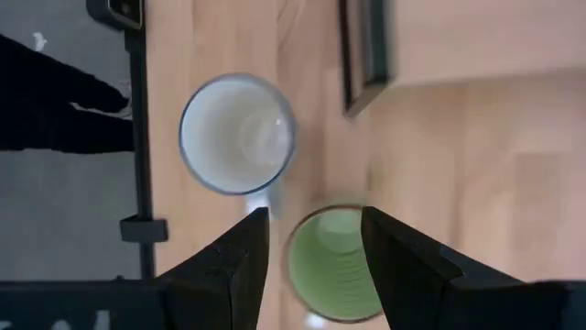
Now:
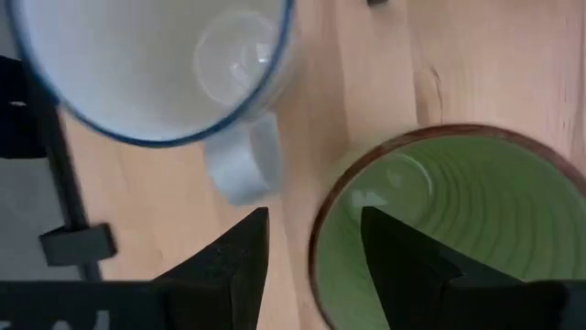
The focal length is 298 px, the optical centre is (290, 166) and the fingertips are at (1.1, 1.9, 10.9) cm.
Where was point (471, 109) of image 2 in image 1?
[396, 191]
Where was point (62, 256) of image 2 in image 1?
[131, 235]
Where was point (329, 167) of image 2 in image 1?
[310, 203]
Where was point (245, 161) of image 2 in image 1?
[264, 202]
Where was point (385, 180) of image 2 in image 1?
[338, 220]
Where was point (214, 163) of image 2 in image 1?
[250, 202]
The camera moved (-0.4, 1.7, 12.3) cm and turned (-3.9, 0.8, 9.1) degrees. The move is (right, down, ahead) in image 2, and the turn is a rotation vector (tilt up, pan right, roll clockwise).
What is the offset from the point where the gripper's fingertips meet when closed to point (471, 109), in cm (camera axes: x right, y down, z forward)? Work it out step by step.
Match in image 1: (396, 191)
Lens distortion: small
Without the rotation = (396, 191) rotated by (3.9, -0.8, -9.1) degrees = (392, 154)
Disparity in x = 392 - 471 = -79 px
Pixels from centre = 392 - 290 = 102 px
Depth = (focal length · move right - pixels from centre · move ahead) / disparity = (298 · (-0.4) - 102 · 12.3) / (-79) = (-119.2 - 1254.6) / (-79) = -1373.8 / (-79) = 17.4 cm
Right of the camera = (x - centre x) · depth / focal length = (471 - 290) · 17.4 / 298 = 10.6 cm
Down from the camera = (y - centre y) · depth / focal length = (109 - 166) · 17.4 / 298 = -3.3 cm
From the fingertips = (right, down, depth) - fingertips = (10.6, -3.3, 17.4) - (1.1, 1.9, 10.9) = (9.5, -5.2, 6.5) cm
Between the fingers? no
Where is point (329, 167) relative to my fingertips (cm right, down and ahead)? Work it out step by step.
Match in image 1: (310, 203)
Lens distortion: small
Without the rotation = (310, 203) rotated by (3.9, -0.8, -9.1) degrees = (310, 179)
Disparity in x = 310 - 329 = -19 px
Pixels from centre = 310 - 290 = 20 px
Depth = (focal length · move right - pixels from centre · move ahead) / disparity = (298 · (-0.4) - 20 · 12.3) / (-19) = (-119.2 - 246) / (-19) = -365.2 / (-19) = 19.2 cm
Right of the camera = (x - centre x) · depth / focal length = (329 - 290) · 19.2 / 298 = 2.5 cm
Down from the camera = (y - centre y) · depth / focal length = (167 - 166) · 19.2 / 298 = 0.1 cm
From the fingertips = (right, down, depth) - fingertips = (2.5, 0.1, 19.2) - (1.1, 1.9, 10.9) = (1.4, -1.8, 8.3) cm
Between the fingers? no
